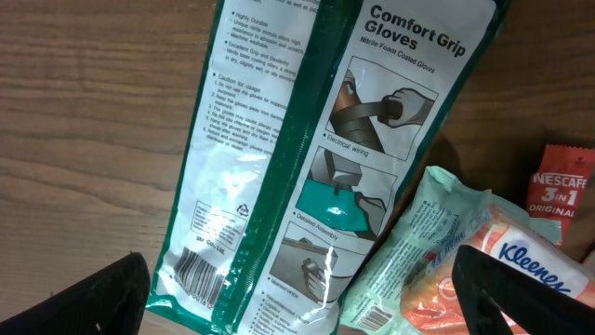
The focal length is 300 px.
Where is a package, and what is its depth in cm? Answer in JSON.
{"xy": [559, 181], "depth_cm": 16.3}
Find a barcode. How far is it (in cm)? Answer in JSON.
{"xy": [199, 279], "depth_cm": 20.2}
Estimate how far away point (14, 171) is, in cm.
21.3
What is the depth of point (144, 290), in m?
0.094
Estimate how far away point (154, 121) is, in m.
0.192
